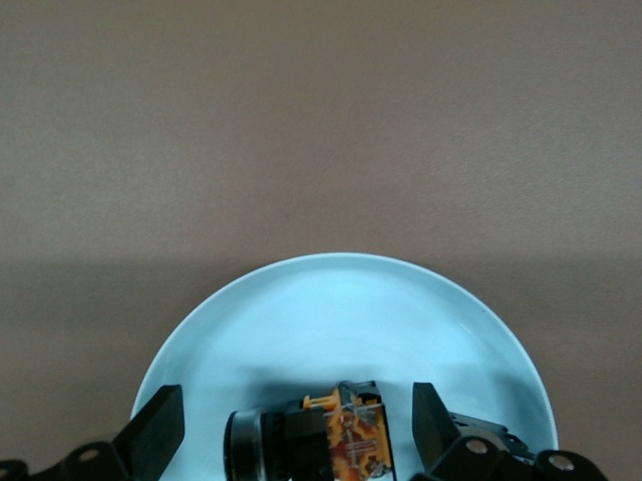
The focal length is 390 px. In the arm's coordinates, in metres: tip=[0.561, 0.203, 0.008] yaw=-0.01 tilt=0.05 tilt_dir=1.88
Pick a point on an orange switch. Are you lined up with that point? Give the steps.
Orange switch: pixel (341, 442)
Spot straight below the gripper: (299, 391)
Gap right in the image ~ 0.017 m
Gap up in the image ~ -0.013 m
Image right, in the arm's axes = (cos(yaw), sin(yaw)) = (cos(-0.01), sin(-0.01)) = (1.000, -0.010)
Image up, in the arm's axes = (-sin(yaw), cos(yaw)) = (0.010, 1.000)
Move = gap right * image right + gap up * image up = 0.017 * (1.000, -0.010) + (-0.013) * (0.010, 1.000) = (0.017, -0.013) m
New position = tip + move = (0.561, 0.203) + (0.017, -0.013) = (0.578, 0.190) m
Distance to move = sqrt(0.017**2 + (-0.013)**2) = 0.021 m
Lined up (within 0.02 m)? 0.021 >= 0.02, so no
